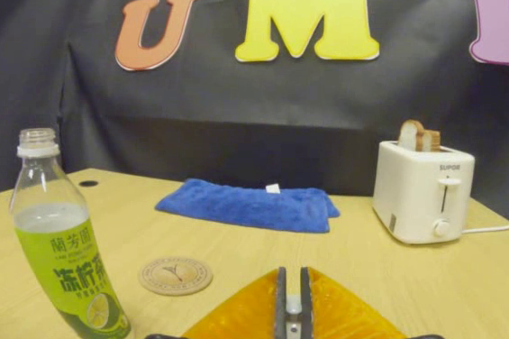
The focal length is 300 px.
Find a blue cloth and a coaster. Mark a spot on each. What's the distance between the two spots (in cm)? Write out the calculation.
Blue cloth: at (297, 209), depth: about 57.4 cm
Coaster: at (173, 277), depth: about 31.2 cm
Offset across the image: about 16.3 cm
Depth offset = 57.4 - 31.2 = 26.2 cm
Distance = sqrt(offset across the image^2 + depth offset^2) = sqrt(16.3^2 + 26.2^2) = 30.9 cm
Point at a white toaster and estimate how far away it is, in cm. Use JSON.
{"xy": [422, 193], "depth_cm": 42.7}
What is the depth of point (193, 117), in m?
0.805
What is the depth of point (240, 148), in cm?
78.7
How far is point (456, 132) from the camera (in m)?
0.630
